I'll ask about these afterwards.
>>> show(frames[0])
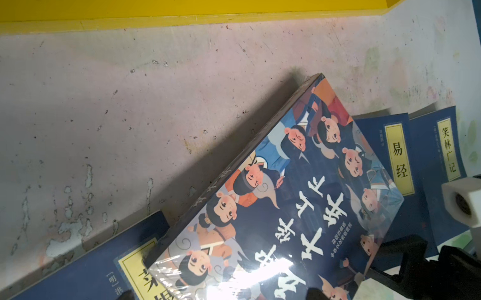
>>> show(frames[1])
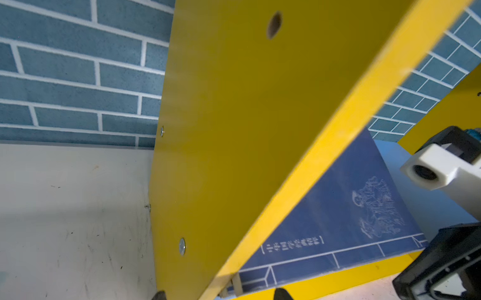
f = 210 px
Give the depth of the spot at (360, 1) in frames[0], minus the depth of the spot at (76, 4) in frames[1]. 5.4 centimeters
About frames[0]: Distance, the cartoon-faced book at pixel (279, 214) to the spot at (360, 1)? 29.6 centimeters
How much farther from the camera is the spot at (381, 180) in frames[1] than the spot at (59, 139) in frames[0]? 5.8 centimeters
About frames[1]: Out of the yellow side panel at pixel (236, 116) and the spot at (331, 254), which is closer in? the yellow side panel at pixel (236, 116)
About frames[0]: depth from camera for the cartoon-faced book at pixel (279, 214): 17.5 centimeters
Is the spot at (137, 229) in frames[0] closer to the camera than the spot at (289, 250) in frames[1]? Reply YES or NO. NO
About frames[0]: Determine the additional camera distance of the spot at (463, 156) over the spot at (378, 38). 8.6 centimeters
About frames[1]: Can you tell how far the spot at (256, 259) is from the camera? 10.9 centimeters
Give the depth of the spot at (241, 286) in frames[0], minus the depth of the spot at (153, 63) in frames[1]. -19.0 centimeters
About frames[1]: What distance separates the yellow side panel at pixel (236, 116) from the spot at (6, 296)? 28.7 centimeters
